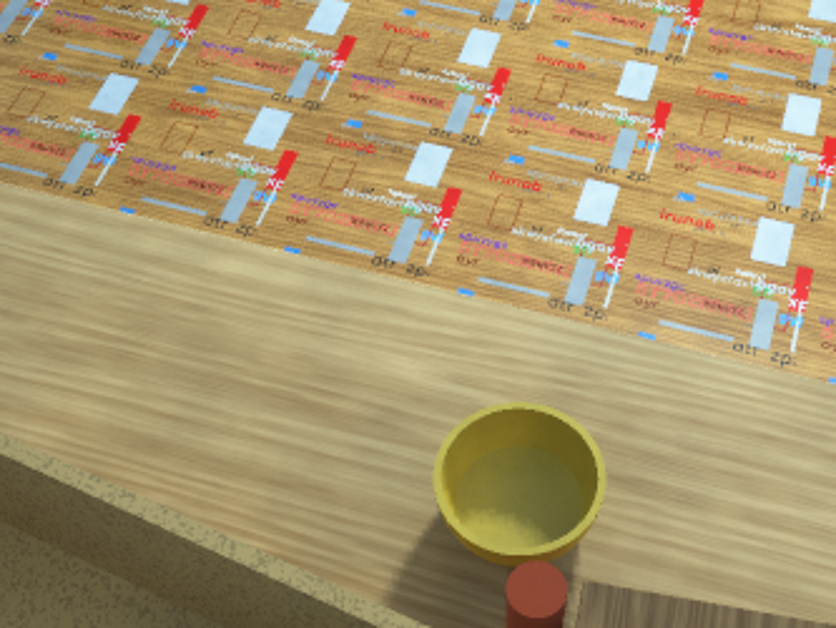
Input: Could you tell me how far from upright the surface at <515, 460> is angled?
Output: 89 degrees
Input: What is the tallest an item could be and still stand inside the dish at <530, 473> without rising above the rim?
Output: 2.4 centimeters
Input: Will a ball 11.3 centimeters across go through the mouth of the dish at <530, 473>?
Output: no
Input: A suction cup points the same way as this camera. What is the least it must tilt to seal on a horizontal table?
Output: 36 degrees
